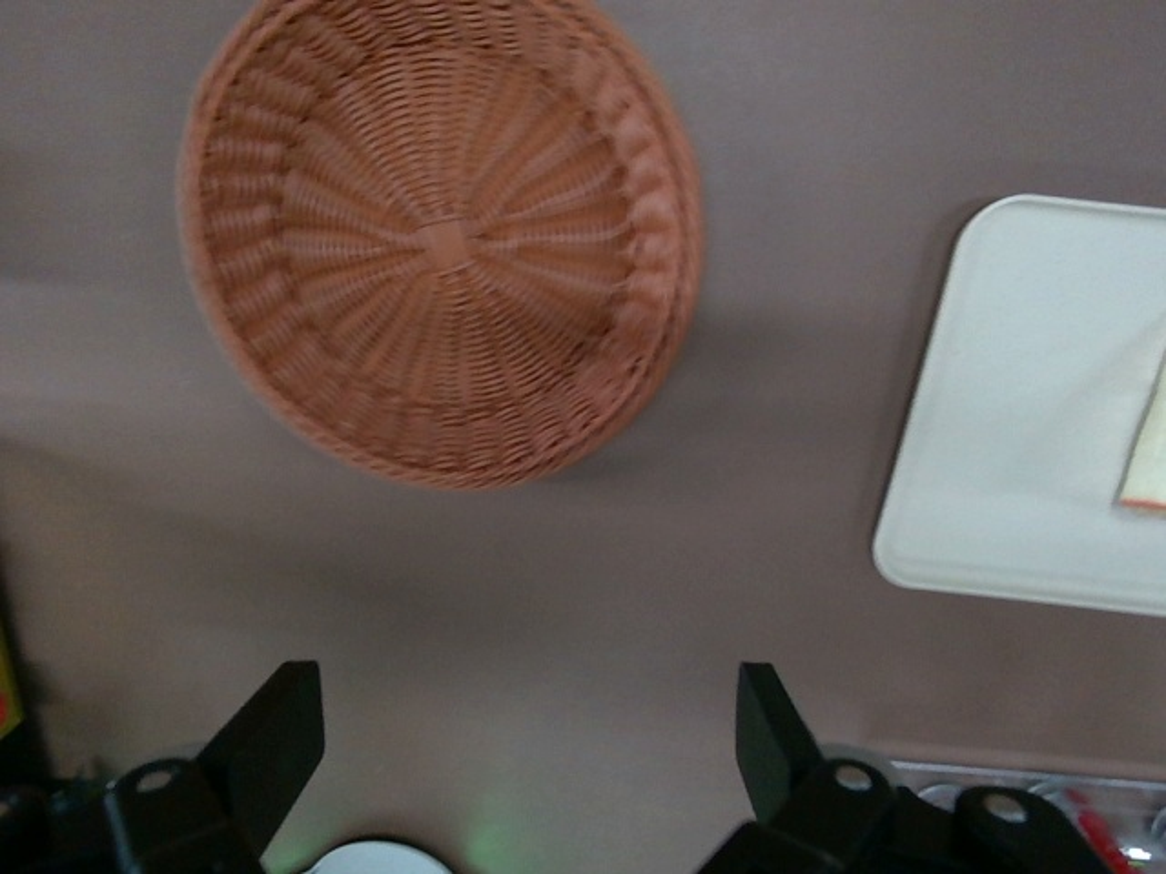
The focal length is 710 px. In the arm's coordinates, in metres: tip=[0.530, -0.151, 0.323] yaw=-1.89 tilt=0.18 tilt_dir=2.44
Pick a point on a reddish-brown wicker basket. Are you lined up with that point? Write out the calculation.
Reddish-brown wicker basket: at (443, 201)
Spot straight below the gripper: (596, 378)
Offset right in the picture ≈ -0.093 m
Offset up in the picture ≈ 0.105 m
Picture right, in the arm's axes = (cos(yaw), sin(yaw)) = (cos(-1.89), sin(-1.89)) = (-0.314, -0.949)
Picture up, in the arm's axes = (-sin(yaw), cos(yaw)) = (0.949, -0.314)
Move = offset right × picture right + offset up × picture up = -0.093 × (-0.314, -0.949) + 0.105 × (0.949, -0.314) = (0.129, 0.055) m
New position = tip + move = (0.530, -0.151) + (0.129, 0.055) = (0.659, -0.096) m
Distance to move = √(0.129² + 0.055²) = 0.140 m
Lined up (within 0.02 m)? 0.140 ≥ 0.02, so no
